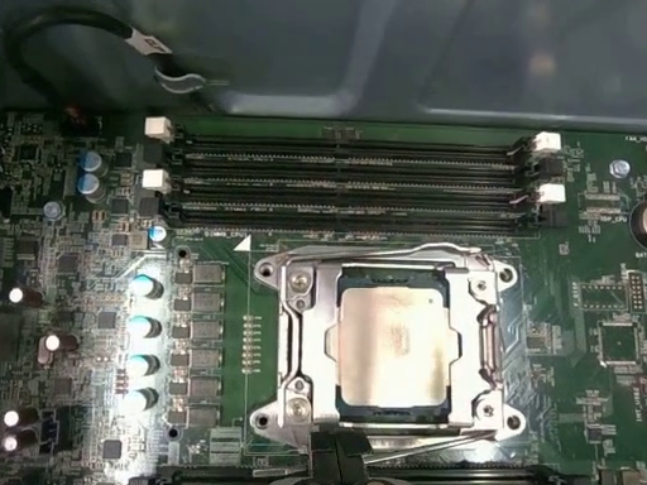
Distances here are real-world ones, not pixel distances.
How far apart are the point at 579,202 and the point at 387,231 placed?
0.082 metres

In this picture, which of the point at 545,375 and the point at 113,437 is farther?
the point at 545,375

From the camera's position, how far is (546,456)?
187 millimetres

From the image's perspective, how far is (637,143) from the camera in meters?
0.219

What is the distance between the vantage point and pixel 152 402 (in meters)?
0.176

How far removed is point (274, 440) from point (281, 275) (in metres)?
0.060

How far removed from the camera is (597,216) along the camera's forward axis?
8.25 inches

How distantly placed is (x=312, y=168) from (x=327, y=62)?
4.1 centimetres

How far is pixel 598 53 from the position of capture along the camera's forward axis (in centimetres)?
16.7

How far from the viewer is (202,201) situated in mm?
192

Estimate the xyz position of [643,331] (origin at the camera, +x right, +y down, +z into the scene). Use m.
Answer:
(0.128, 0.036, 0.201)

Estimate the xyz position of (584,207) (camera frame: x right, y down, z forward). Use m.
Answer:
(0.107, -0.014, 0.210)

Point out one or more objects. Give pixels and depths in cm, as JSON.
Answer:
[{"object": "green board", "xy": [623, 332], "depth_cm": 20.0}, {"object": "cpu cover", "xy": [375, 259], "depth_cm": 19.5}]

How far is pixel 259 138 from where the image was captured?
0.198 m

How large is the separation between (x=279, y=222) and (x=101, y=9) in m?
0.091

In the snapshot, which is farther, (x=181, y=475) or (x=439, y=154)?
(x=439, y=154)

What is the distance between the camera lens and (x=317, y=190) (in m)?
0.196
